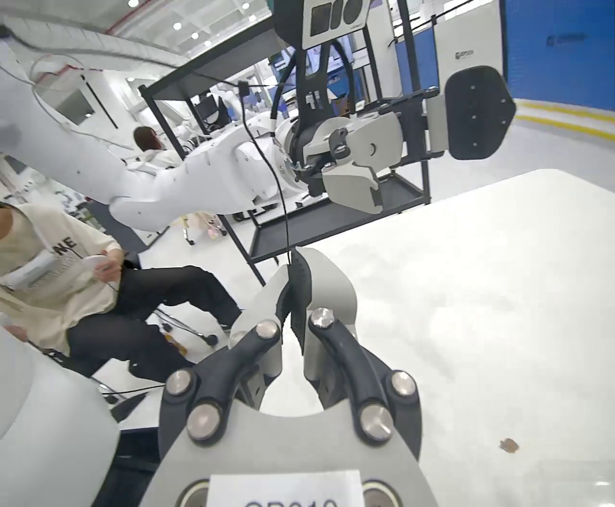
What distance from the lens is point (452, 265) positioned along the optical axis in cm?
33.3

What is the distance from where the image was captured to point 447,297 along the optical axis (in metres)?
0.30

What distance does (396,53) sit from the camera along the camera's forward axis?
323.1 centimetres

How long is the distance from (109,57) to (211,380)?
199.64 inches

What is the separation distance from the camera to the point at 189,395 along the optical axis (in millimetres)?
63

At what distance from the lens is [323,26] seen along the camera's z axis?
143mm

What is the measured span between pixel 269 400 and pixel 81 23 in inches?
199.07

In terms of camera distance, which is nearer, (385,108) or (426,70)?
(385,108)

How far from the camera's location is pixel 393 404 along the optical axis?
0.211ft

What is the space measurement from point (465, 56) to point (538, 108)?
0.92 metres

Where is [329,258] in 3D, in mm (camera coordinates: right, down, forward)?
(65, 8, 463)

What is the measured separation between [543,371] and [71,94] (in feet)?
16.29

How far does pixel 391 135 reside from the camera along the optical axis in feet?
0.54

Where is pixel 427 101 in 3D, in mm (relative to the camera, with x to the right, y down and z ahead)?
(84, -98, 140)

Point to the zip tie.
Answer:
(288, 232)

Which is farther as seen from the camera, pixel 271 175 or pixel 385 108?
pixel 271 175

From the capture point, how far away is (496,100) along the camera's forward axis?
0.368 ft

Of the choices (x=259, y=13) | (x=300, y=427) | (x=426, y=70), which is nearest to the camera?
(x=300, y=427)
